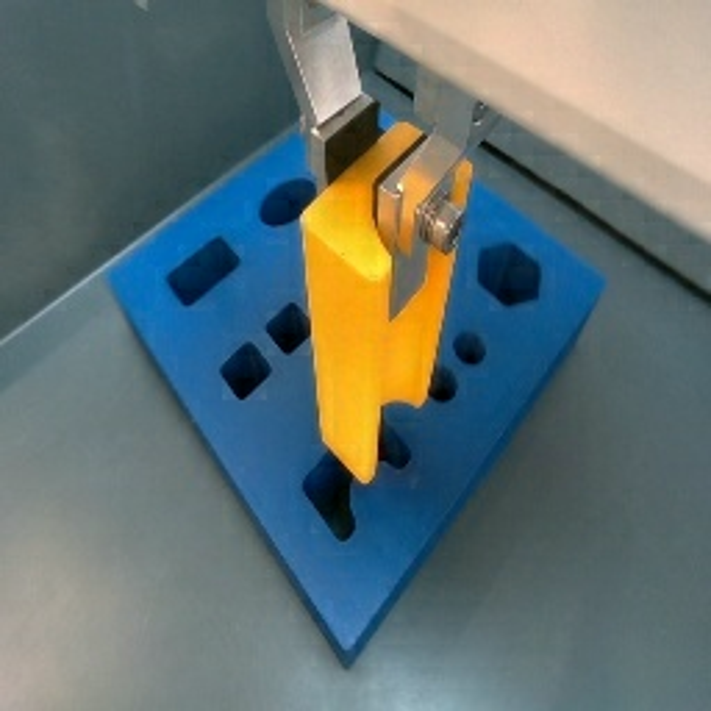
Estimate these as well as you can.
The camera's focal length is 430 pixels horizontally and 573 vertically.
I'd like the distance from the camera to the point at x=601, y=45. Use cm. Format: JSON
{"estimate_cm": 6}

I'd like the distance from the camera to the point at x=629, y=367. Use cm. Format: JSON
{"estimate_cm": 30}

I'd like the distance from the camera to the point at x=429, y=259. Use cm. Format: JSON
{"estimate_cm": 15}

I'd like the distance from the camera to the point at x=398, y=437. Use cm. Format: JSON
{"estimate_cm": 23}

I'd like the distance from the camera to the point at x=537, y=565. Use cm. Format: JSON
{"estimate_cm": 24}

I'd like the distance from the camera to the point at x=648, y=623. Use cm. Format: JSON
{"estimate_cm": 23}

